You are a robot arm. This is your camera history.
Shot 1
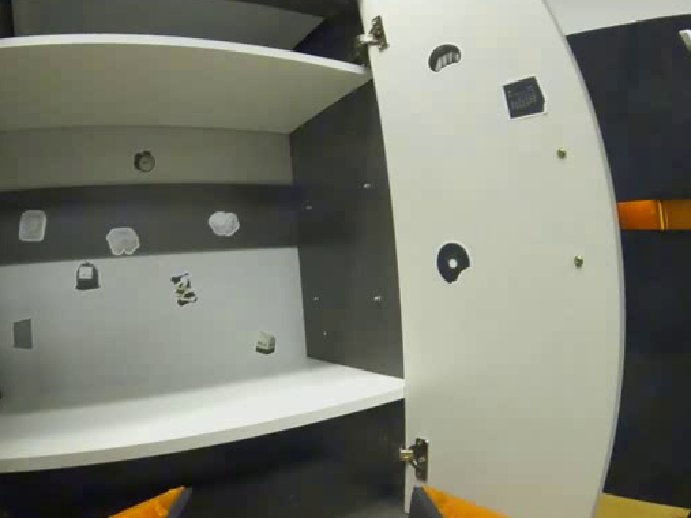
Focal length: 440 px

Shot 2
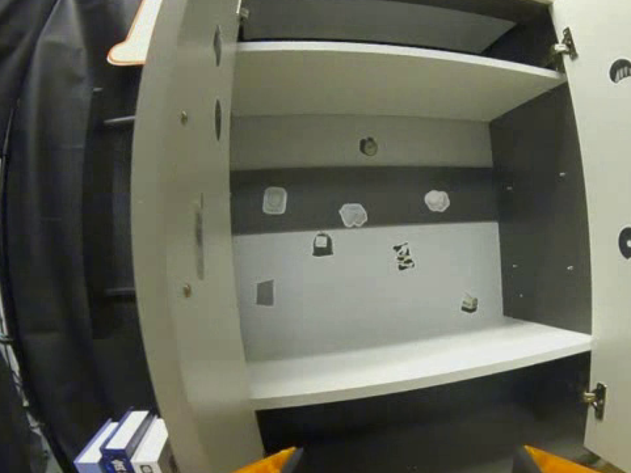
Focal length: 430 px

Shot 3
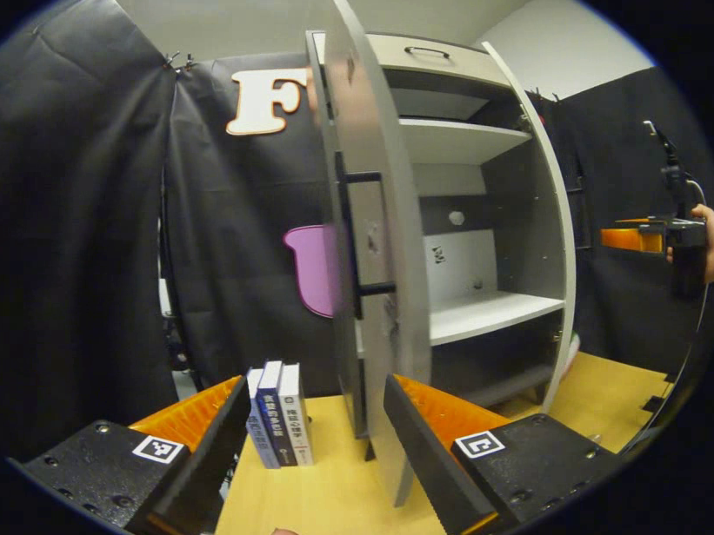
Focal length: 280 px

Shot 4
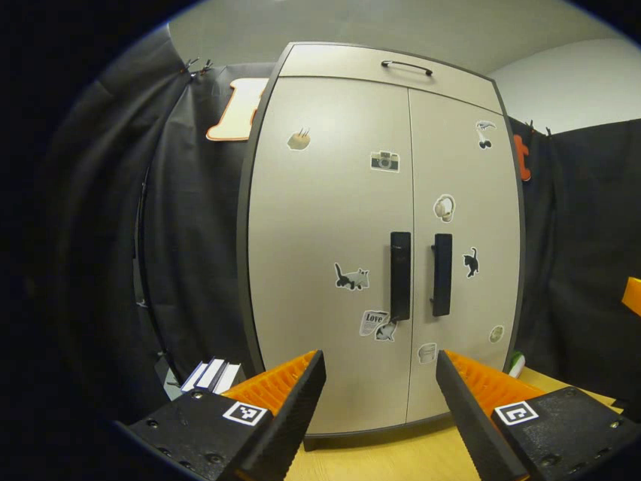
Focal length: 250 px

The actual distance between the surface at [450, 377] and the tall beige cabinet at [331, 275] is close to 25.5 centimeters.
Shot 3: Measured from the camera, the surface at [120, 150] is 40.1 centimeters away.
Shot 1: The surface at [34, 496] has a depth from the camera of 41.1 centimeters.
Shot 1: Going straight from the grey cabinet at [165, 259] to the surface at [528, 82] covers 51.6 centimeters.
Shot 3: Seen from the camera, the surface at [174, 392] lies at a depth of 52.3 centimeters.
